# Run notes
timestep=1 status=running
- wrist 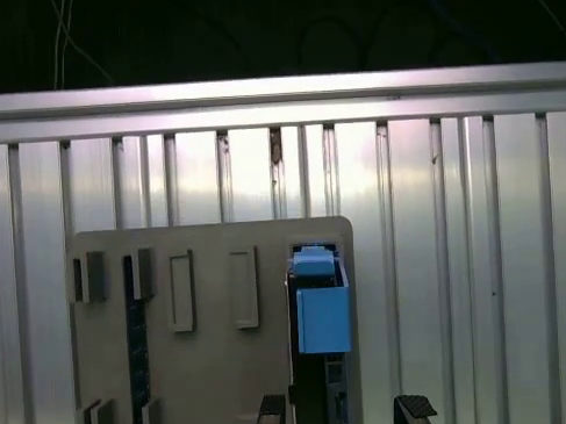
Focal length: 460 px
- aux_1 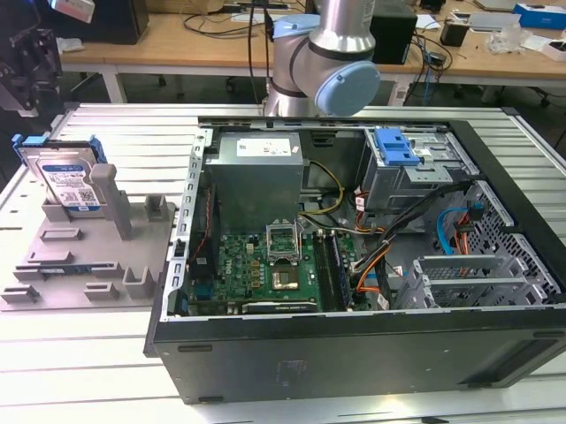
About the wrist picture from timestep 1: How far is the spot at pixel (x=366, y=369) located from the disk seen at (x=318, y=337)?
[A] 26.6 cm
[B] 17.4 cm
[B]
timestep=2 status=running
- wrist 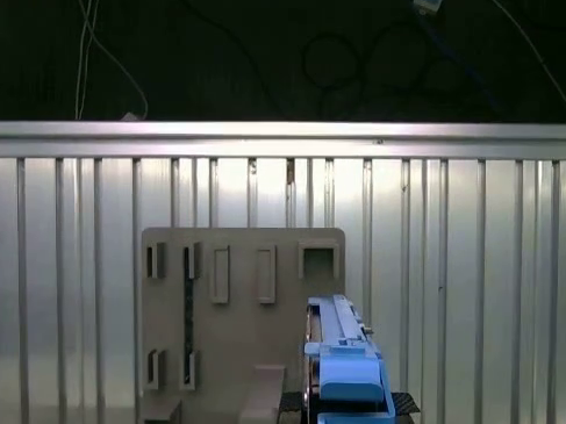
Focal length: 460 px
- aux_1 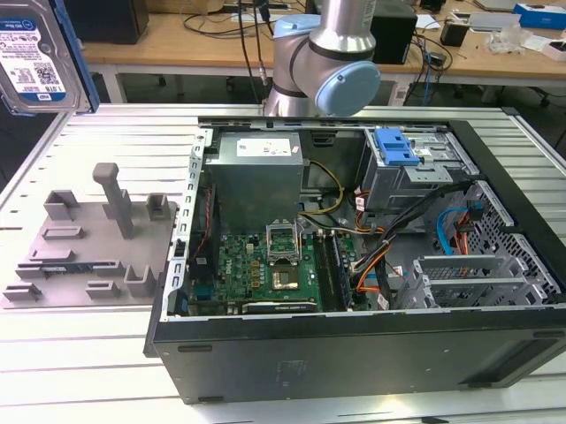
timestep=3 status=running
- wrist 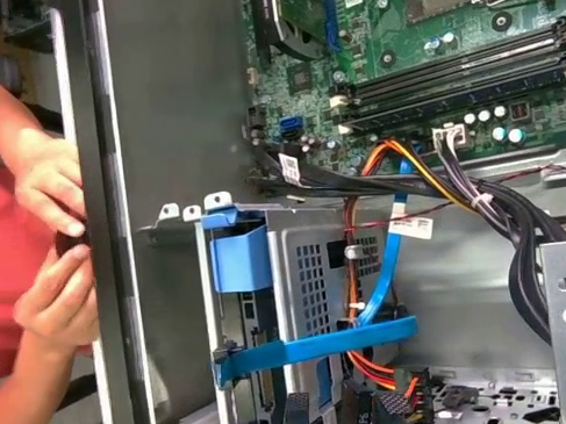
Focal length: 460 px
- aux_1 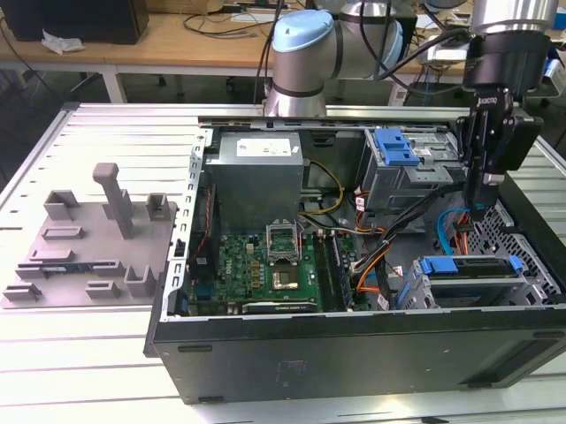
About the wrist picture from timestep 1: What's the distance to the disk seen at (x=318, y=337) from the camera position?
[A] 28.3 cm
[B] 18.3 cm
[B]
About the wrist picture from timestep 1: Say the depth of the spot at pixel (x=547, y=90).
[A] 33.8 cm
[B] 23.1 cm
[A]
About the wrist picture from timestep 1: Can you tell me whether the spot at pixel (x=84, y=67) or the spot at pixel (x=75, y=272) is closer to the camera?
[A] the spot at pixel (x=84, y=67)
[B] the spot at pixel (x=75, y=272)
[B]
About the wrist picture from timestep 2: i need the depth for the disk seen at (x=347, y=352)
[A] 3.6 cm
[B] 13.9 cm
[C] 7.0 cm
[B]
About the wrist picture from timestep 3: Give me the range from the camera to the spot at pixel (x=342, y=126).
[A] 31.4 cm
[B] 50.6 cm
[A]
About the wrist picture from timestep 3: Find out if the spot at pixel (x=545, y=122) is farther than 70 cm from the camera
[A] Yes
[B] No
[B]
